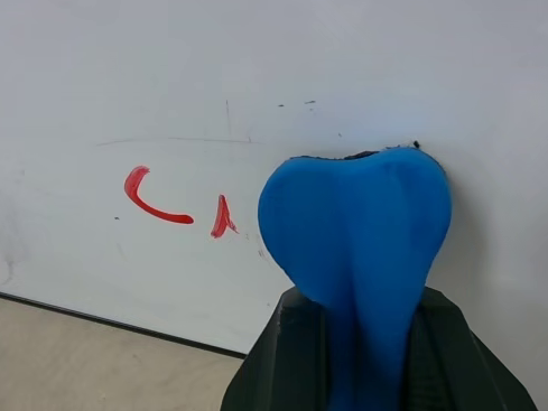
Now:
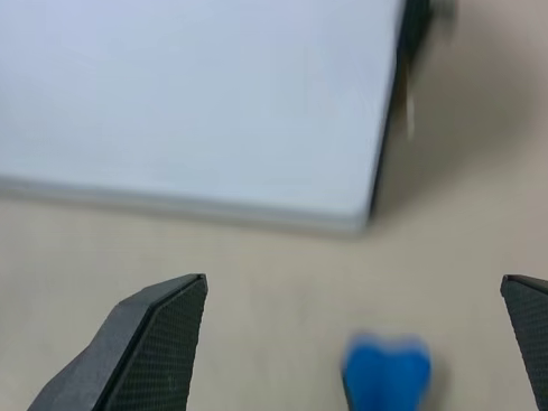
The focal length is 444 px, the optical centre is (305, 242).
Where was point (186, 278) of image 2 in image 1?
on the gripper
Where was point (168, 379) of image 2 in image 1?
on the gripper
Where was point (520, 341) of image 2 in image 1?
on the gripper
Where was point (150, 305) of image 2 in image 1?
on the gripper
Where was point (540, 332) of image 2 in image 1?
on the gripper
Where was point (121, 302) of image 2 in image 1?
on the gripper
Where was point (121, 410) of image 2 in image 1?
on the gripper
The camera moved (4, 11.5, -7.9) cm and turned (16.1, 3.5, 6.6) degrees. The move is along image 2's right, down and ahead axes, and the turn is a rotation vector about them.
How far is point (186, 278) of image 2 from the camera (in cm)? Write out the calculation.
Match in image 1: it moves with the camera, so can't triangulate
Estimated depth ~ 9.5 cm
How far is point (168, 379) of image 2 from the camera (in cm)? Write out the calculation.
Match in image 1: it moves with the camera, so can't triangulate
Estimated depth ~ 7.7 cm
